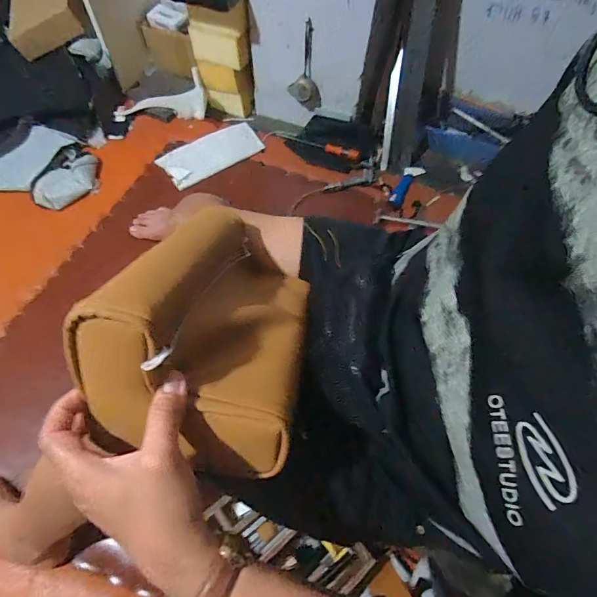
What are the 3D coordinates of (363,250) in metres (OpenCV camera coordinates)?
(0.085, -0.063, 0.500)

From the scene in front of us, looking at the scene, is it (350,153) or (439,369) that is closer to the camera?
(439,369)

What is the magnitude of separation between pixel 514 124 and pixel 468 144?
0.466 feet

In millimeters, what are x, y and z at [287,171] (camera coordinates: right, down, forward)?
(-31, -364, 1100)

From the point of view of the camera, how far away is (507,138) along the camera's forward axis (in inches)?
45.11

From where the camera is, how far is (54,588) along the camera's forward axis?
60.8 centimetres

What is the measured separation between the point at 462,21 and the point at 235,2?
60.5cm

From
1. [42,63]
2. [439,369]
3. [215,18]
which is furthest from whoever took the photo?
[42,63]

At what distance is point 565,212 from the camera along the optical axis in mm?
218

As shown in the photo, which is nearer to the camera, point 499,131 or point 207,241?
point 207,241

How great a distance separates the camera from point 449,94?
45.06 inches

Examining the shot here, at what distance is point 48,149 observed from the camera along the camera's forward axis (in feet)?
3.494

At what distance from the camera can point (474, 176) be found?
1.111 metres

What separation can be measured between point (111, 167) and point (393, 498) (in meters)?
1.089

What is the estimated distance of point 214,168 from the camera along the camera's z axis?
42.47 inches

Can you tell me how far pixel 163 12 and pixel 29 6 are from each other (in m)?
0.397

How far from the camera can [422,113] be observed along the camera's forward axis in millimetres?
1147

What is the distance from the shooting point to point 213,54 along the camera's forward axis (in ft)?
3.413

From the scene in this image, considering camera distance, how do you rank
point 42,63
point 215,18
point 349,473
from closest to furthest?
1. point 349,473
2. point 215,18
3. point 42,63

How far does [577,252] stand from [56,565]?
2.712ft

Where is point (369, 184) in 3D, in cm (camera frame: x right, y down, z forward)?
(19.8, -31.6, 106.7)
